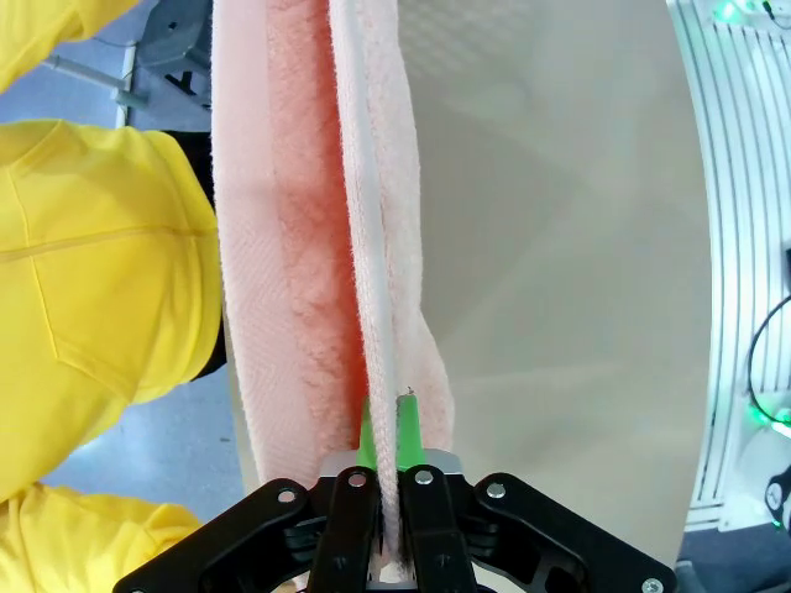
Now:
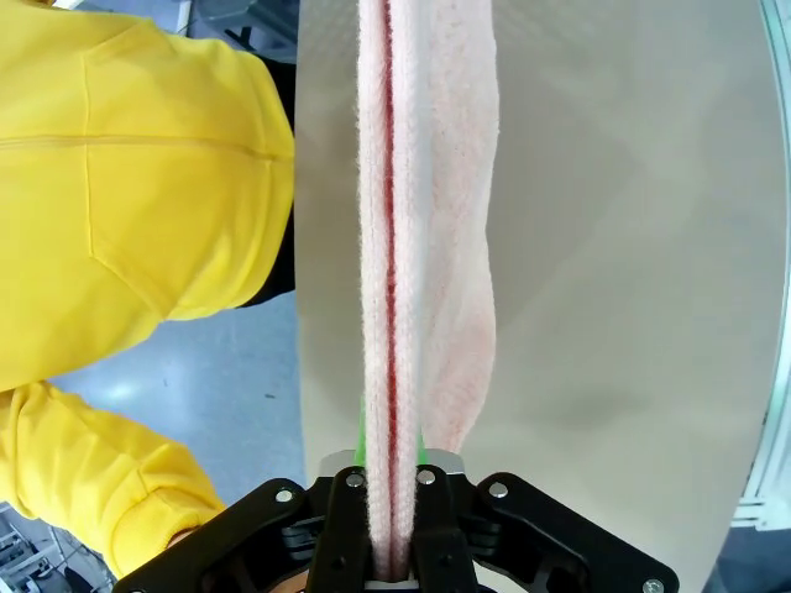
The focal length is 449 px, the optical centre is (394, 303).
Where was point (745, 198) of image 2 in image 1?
[662, 200]
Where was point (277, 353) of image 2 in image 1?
[229, 396]
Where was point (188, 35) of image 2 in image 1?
[132, 84]
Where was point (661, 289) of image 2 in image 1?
[580, 299]
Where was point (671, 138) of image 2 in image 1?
[580, 150]
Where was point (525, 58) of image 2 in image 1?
[432, 85]
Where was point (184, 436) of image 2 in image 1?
[144, 484]
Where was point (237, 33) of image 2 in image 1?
[178, 78]
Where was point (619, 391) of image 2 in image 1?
[547, 403]
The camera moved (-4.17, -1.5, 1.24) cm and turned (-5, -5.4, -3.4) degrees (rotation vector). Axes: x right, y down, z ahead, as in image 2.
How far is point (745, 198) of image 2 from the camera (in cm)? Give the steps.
In image 1: (662, 200)
Lens distortion: too large to triangulate
Depth by eye ≈ 37.1 cm
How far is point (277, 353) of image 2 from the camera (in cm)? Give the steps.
In image 1: (229, 396)
Lens distortion: too large to triangulate
Depth by eye ≈ 166.5 cm
